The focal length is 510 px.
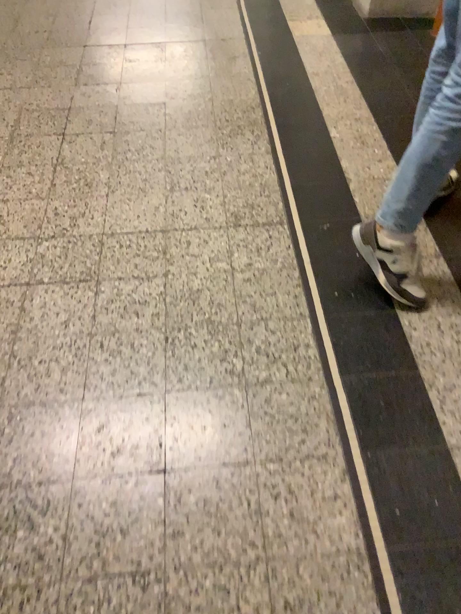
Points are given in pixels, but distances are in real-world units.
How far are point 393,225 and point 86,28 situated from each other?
7.24ft

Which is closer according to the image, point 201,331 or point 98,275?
point 201,331

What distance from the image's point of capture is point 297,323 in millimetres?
1404

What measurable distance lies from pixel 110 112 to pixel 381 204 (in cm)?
132

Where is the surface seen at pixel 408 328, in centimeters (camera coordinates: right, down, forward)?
(49, 8, 139)

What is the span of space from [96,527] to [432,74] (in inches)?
54.9

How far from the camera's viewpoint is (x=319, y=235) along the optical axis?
164 cm

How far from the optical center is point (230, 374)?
130 centimetres

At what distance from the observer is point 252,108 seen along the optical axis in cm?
218

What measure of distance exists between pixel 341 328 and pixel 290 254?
314mm

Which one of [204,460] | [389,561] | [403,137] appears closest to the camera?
[389,561]

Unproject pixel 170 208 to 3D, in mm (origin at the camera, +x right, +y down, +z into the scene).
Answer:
(-201, -313, 1732)

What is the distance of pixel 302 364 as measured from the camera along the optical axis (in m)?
1.32

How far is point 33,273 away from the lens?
1539 mm

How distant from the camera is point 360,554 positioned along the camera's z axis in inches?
40.2

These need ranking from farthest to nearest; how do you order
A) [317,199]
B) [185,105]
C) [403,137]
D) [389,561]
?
[185,105] → [403,137] → [317,199] → [389,561]

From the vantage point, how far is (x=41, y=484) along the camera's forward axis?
1120 mm

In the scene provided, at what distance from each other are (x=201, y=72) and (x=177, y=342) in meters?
1.58

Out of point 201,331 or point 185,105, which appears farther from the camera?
point 185,105

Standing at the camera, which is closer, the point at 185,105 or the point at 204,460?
the point at 204,460

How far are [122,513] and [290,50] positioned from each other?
90.6 inches

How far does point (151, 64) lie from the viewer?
8.03ft

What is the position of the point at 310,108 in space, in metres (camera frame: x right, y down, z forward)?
(0.34, -0.82, 2.17)
